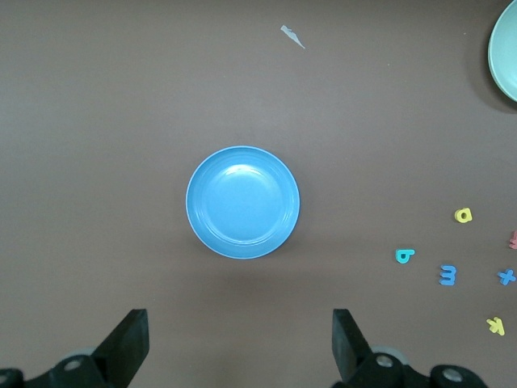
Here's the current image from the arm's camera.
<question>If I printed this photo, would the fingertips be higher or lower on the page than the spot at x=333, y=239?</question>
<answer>Lower.</answer>
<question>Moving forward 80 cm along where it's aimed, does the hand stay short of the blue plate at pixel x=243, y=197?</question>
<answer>Nope.</answer>
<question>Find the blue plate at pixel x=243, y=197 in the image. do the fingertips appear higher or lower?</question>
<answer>Lower.</answer>
